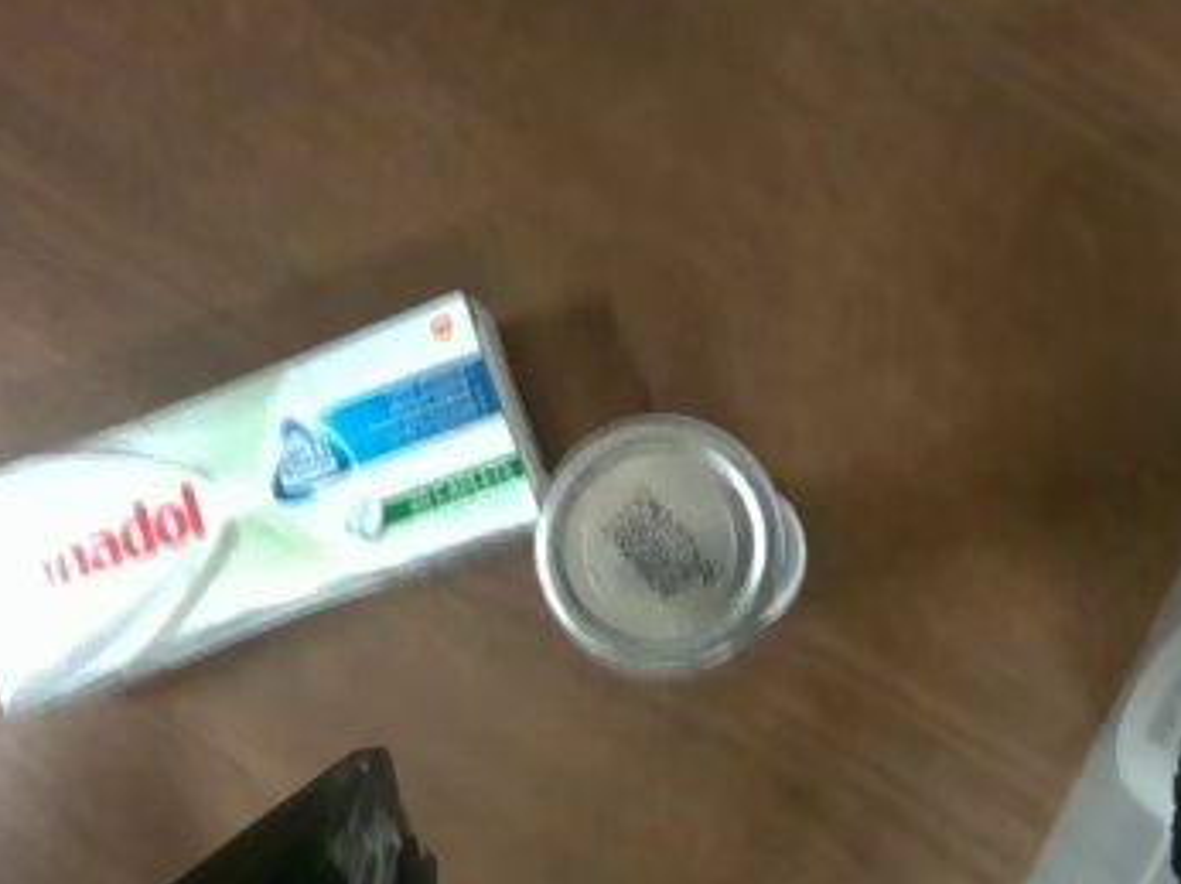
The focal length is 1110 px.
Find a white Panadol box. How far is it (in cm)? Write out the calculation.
Position in the image: (182, 530)
Edges: (202, 397), (286, 617)
Size in pixels = √((286 - 202)² + (617 - 397)²) = 235 px
Physical size ≈ 5.0 cm
Depth = focal length × physical size / size in pixels = 1110 × 5.0 / 235 = 23.6 cm
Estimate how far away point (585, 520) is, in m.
0.12
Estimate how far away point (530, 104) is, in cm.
27.2
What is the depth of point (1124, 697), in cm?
24.7
